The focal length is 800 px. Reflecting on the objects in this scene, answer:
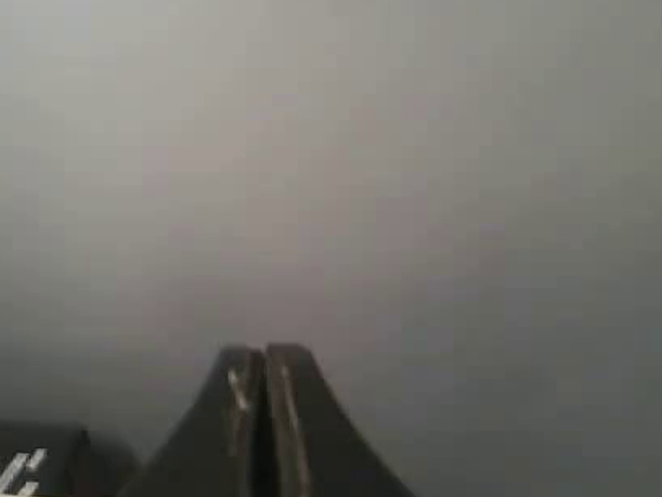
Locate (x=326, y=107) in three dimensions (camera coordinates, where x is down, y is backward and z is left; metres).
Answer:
(-0.110, -0.616, 0.004)

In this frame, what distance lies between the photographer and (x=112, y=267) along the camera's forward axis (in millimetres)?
759

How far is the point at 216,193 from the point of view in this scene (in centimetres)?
68.4

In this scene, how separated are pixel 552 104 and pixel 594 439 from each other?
0.323 meters

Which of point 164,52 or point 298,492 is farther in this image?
point 164,52

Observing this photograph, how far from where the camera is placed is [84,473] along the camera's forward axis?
93.9 cm

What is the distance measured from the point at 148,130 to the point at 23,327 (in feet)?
1.007

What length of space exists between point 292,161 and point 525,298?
22.3 cm

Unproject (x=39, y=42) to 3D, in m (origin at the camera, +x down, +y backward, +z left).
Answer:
(-0.168, -0.631, 0.239)

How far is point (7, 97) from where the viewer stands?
2.191ft

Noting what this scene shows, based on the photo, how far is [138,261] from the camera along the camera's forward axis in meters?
0.748

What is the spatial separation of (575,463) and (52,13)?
601 millimetres

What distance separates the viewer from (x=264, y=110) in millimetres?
627

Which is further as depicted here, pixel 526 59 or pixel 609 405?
pixel 609 405

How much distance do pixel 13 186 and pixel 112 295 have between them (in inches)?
5.60

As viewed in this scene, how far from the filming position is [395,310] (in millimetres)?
714

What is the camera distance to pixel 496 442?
772 mm

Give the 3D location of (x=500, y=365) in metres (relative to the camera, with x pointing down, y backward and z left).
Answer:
(0.101, -0.722, -0.147)

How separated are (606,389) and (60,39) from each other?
1.775 feet

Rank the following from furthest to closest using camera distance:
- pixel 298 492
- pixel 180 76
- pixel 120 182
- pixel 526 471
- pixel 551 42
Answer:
pixel 526 471 → pixel 120 182 → pixel 180 76 → pixel 551 42 → pixel 298 492

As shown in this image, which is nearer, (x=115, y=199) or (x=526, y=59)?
(x=526, y=59)

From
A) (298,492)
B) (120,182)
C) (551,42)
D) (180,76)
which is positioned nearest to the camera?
(298,492)

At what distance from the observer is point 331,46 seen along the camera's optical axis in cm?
58.6
